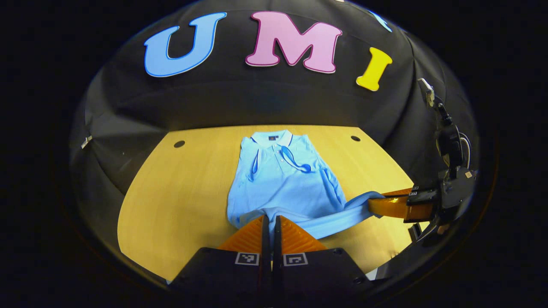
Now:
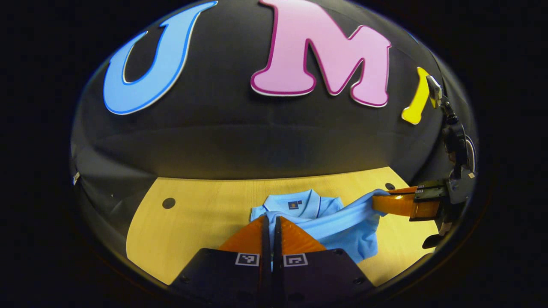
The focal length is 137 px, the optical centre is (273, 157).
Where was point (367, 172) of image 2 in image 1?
[336, 127]
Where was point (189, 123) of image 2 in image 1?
[209, 81]
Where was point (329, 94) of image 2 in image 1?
[289, 65]
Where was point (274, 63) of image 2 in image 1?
[257, 50]
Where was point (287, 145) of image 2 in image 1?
[266, 95]
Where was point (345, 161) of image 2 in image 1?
[311, 111]
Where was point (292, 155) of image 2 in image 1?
[270, 103]
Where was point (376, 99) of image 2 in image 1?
[325, 68]
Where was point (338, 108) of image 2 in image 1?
[295, 72]
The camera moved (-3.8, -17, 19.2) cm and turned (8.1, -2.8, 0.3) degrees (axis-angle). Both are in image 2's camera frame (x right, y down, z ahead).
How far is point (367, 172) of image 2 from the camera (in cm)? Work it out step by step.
Match in image 1: (336, 127)
Lens distortion: too large to triangulate
Depth by eye ~ 50.5 cm
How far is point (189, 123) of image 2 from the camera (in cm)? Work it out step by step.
Match in image 1: (209, 81)
Lens distortion: too large to triangulate
Depth by eye ~ 23.5 cm
